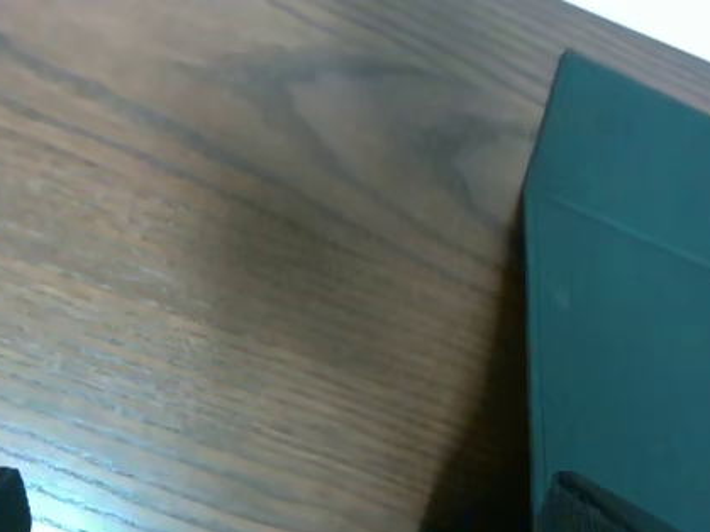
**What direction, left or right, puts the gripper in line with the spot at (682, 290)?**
right

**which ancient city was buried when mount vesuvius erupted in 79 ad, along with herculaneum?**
pompeii

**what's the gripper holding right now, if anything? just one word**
nothing

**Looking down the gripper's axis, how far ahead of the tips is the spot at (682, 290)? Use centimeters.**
17.5

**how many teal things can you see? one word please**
one

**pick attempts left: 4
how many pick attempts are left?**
there are 4 pick attempts left.

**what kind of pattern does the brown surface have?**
streaky wood grain

